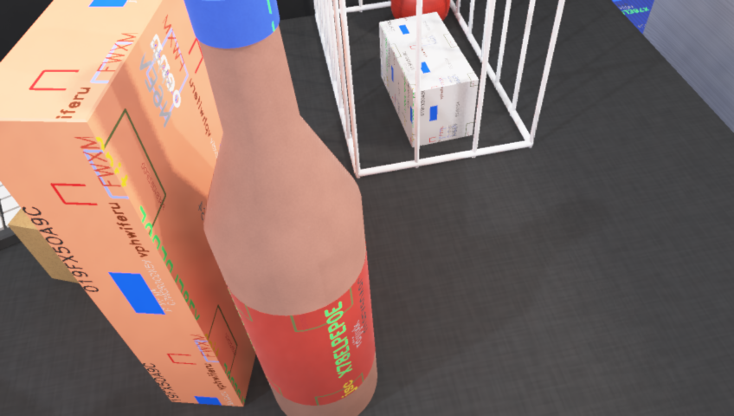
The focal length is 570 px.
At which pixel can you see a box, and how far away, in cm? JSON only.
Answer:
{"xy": [438, 79], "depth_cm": 52.3}

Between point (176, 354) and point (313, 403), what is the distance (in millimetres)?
89

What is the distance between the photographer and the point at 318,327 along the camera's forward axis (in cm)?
28.9

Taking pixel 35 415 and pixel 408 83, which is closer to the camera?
pixel 35 415

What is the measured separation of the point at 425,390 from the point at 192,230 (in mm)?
204

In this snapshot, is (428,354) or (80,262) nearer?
(80,262)

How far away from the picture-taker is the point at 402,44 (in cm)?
56.3

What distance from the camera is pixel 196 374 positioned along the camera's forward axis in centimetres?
36.7

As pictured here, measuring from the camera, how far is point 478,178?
53.4cm

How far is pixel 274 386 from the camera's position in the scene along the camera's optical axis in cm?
35.9

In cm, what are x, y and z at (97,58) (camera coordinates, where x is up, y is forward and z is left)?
(6.0, 23.0, 10.9)

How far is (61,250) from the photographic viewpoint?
10.64 inches

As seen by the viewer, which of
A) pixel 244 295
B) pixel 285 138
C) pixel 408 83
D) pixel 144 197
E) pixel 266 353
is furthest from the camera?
pixel 408 83

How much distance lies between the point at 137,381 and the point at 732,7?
771mm

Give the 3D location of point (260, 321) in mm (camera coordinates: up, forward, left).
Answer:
(-57, 286, 53)

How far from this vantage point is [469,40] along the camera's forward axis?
2.212 ft

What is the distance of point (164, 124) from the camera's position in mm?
267

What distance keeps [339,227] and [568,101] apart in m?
0.428
